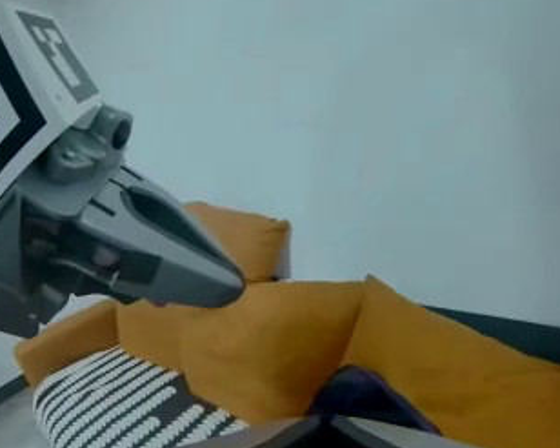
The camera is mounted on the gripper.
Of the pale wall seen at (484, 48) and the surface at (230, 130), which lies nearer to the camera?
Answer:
pale wall seen at (484, 48)
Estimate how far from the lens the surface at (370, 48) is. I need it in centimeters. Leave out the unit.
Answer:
47.2
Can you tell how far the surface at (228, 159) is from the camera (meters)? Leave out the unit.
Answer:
0.762
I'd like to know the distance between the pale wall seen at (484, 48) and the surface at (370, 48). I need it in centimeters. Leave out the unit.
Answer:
20.2
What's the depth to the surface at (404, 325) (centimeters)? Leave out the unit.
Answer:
34.5
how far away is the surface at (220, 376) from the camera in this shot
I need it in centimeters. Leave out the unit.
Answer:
59.0
